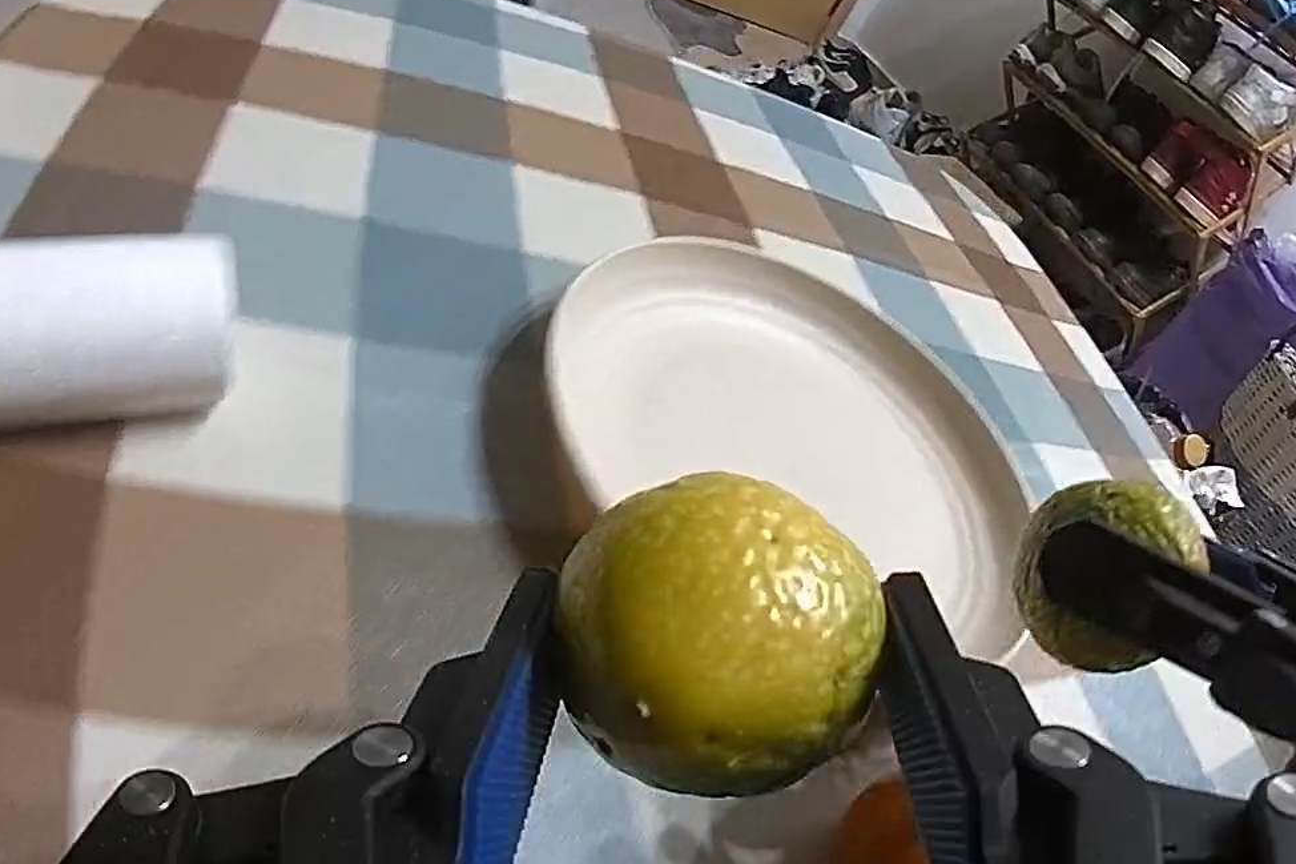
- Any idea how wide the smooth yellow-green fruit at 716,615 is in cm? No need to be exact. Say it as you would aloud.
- four centimetres
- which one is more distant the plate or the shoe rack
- the shoe rack
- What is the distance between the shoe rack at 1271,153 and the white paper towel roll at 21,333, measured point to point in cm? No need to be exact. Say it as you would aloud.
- one hundred seventy-nine centimetres
